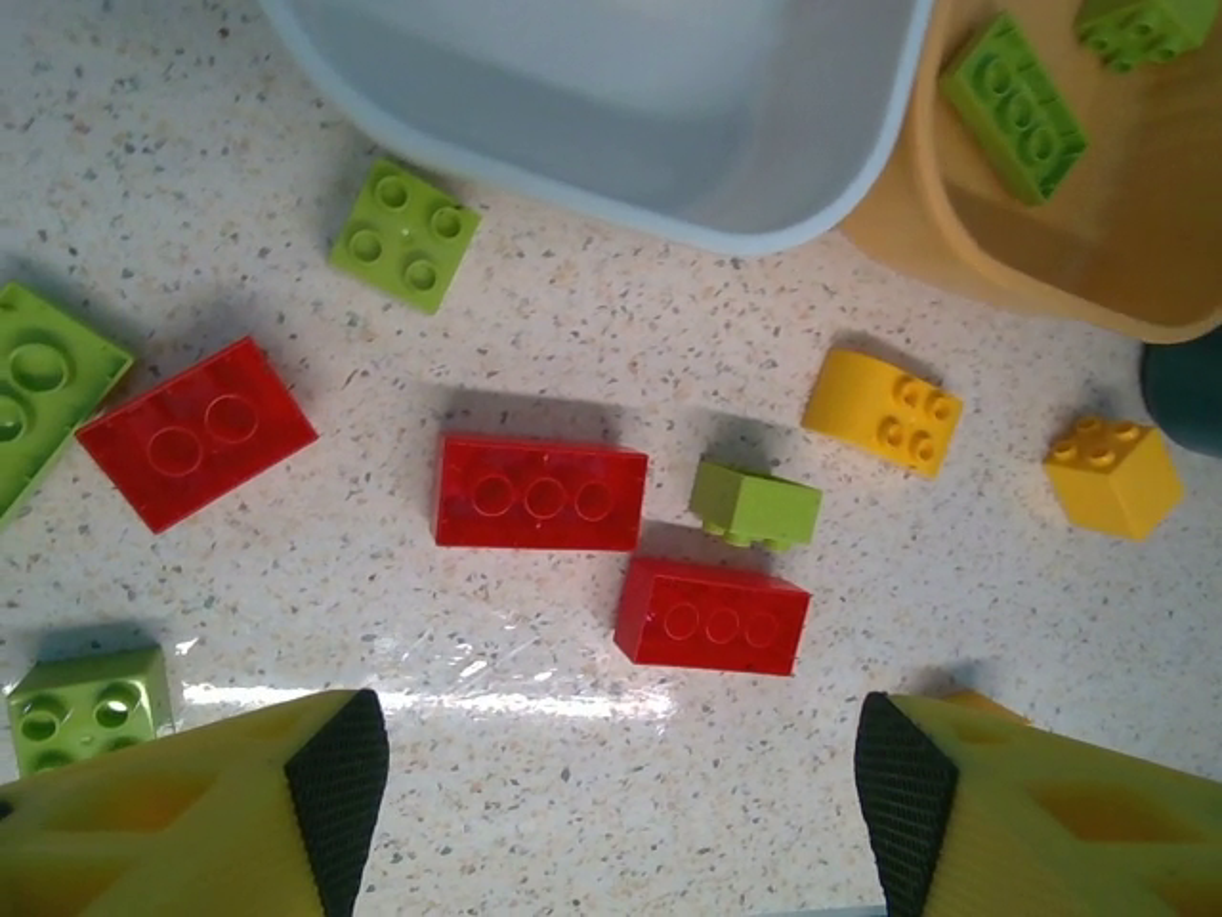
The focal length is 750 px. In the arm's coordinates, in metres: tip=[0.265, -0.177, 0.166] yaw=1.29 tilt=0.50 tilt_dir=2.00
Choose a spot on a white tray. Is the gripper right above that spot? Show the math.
White tray: pixel (611, 115)
Where the gripper would land: (446, 511)
Gap right in the picture ≈ 0.058 m
Gap up in the picture ≈ 0.119 m
Picture right, in the arm's axes = (cos(yaw), sin(yaw)) = (cos(1.29), sin(1.29)) = (0.277, 0.961)
Picture up, in the arm's axes = (-sin(yaw), cos(yaw)) = (-0.961, 0.277)
Move = gap right × picture right + gap up × picture up = 0.058 × (0.277, 0.961) + 0.119 × (-0.961, 0.277) = (-0.098, 0.089) m
New position = tip + move = (0.265, -0.177) + (-0.098, 0.089) = (0.167, -0.088) m
Distance to move = √((-0.098)² + 0.089²) = 0.132 m
Lined up (within 0.02 m)? 0.132 ≥ 0.02, so no
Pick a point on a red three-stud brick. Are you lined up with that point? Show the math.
Red three-stud brick: pixel (711, 616)
Where the gripper would land: (446, 511)
Gap right in the picture ≈ 0.087 m
Gap up in the picture ≈ -0.043 m
Picture right, in the arm's axes = (cos(yaw), sin(yaw)) = (cos(1.29), sin(1.29)) = (0.277, 0.961)
Picture up, in the arm's axes = (-sin(yaw), cos(yaw)) = (-0.961, 0.277)
Move = gap right × picture right + gap up × picture up = 0.087 × (0.277, 0.961) + (-0.043) × (-0.961, 0.277) = (0.065, 0.072) m
New position = tip + move = (0.265, -0.177) + (0.065, 0.072) = (0.330, -0.105) m
Distance to move = √(0.065² + 0.072²) = 0.097 m
Lined up (within 0.02 m)? 0.097 ≥ 0.02, so no
